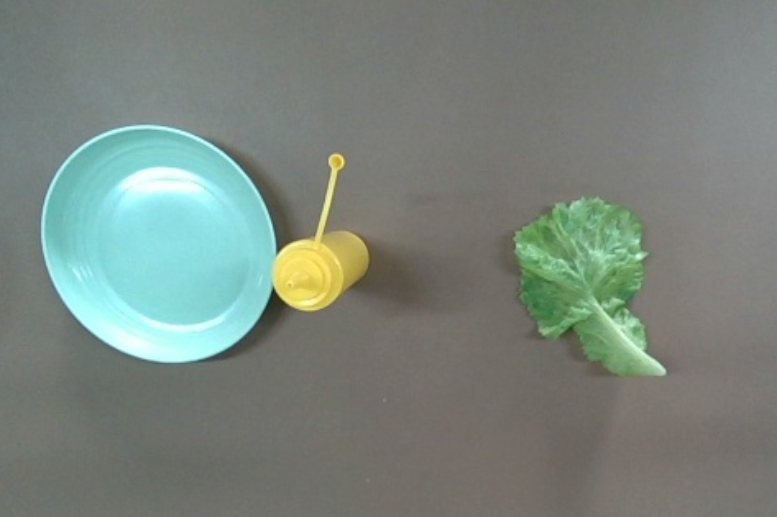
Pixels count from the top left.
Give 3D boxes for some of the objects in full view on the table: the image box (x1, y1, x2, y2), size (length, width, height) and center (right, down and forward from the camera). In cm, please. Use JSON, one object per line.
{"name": "yellow cup with straw", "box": [273, 154, 370, 312], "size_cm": [9.9, 4.5, 15.8], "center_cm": [-4.5, -2.1, 50.0]}
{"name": "green lettuce leaf", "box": [514, 199, 665, 376], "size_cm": [15.6, 11.0, 3.1], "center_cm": [17.1, 2.9, 53.8]}
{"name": "turquoise plate", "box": [41, 126, 276, 363], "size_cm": [19.3, 19.1, 2.4], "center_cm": [-19.2, -0.7, 59.0]}

